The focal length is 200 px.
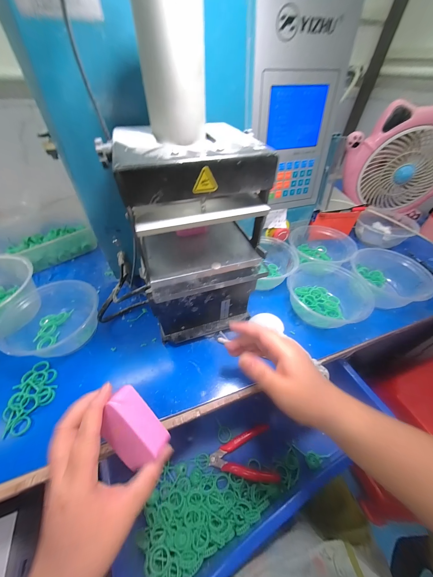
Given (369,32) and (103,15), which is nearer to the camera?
(103,15)

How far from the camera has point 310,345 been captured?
34.0 centimetres

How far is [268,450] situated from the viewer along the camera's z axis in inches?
14.01

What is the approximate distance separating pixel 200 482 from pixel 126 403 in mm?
247

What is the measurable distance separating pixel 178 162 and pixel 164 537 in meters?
0.465

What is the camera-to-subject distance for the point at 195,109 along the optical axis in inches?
7.82

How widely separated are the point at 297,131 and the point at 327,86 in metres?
0.071

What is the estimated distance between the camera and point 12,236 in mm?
495

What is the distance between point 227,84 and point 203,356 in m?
0.380

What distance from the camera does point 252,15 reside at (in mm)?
242

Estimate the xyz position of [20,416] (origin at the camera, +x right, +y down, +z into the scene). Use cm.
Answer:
(-25.7, 16.7, 26.6)

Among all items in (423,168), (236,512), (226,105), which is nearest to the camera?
(226,105)

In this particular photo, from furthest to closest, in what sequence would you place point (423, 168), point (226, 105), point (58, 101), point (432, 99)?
point (432, 99) > point (423, 168) > point (226, 105) > point (58, 101)

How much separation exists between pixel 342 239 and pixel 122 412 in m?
0.507

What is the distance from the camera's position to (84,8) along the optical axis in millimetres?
192

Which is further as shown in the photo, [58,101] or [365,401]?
[365,401]

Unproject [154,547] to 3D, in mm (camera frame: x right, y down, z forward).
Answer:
(-84, 353, 277)

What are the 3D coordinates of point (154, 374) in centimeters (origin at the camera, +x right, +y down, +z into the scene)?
(-9.5, 13.1, 31.1)

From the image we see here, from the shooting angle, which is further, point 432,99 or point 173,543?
point 432,99

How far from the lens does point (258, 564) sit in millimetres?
255

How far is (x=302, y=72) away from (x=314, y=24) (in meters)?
0.046

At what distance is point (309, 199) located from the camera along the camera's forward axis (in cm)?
43.8

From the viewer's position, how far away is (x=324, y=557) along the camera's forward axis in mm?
250
